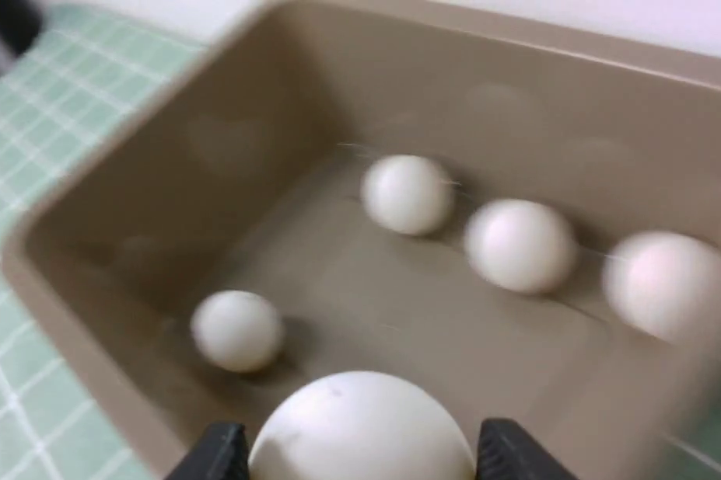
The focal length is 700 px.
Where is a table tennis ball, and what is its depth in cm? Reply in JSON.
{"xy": [360, 460], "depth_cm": 10.1}
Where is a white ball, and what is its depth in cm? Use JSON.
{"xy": [236, 325], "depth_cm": 33.2}
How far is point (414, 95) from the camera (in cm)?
34.4
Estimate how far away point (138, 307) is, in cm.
39.2
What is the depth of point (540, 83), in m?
0.274
